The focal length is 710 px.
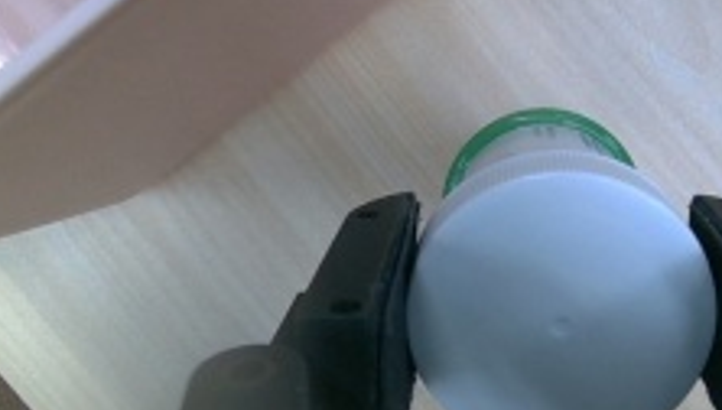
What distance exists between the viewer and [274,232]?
230 mm

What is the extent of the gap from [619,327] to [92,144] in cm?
11.2

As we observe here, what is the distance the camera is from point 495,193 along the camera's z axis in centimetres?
7.4

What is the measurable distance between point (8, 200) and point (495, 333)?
0.353 ft

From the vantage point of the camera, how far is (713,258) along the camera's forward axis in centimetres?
8.0

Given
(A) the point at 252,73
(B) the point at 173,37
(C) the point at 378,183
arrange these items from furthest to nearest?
(C) the point at 378,183 > (A) the point at 252,73 > (B) the point at 173,37

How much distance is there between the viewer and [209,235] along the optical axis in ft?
0.769

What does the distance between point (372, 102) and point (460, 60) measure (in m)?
0.030

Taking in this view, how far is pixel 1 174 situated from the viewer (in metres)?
0.130

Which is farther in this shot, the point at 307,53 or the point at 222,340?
the point at 222,340

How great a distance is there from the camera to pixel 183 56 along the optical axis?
0.134 meters

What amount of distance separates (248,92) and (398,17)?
0.050 metres

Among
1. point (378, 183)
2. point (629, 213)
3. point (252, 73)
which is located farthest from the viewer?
point (378, 183)

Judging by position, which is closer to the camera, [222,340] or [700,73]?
[700,73]

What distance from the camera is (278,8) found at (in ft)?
0.477

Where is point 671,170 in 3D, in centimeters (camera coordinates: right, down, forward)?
(9.5, -1.1, 20.4)

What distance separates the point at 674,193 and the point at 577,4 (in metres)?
0.065

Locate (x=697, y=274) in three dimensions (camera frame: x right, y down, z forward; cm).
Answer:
(3.7, 0.8, 7.2)

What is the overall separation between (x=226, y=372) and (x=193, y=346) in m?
0.178

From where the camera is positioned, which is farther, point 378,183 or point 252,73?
point 378,183

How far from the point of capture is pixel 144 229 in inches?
9.38

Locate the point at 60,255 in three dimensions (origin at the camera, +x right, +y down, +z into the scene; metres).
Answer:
(-0.093, 0.016, 0.245)

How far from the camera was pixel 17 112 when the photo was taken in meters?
0.109
